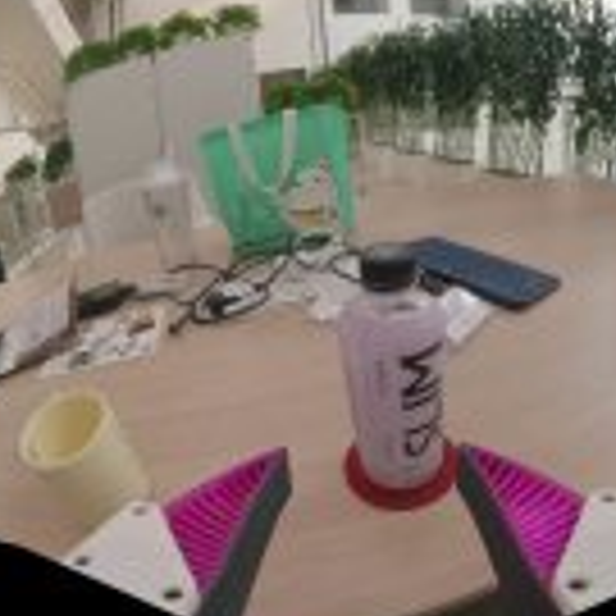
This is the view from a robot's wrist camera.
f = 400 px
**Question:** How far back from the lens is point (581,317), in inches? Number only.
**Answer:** 16.2

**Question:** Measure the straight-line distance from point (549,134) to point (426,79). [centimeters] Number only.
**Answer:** 147.5

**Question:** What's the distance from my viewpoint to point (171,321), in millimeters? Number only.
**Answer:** 577

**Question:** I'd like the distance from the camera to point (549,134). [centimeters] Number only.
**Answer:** 234.2

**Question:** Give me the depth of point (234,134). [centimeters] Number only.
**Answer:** 66.1

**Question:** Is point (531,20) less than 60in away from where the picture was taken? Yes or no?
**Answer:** no

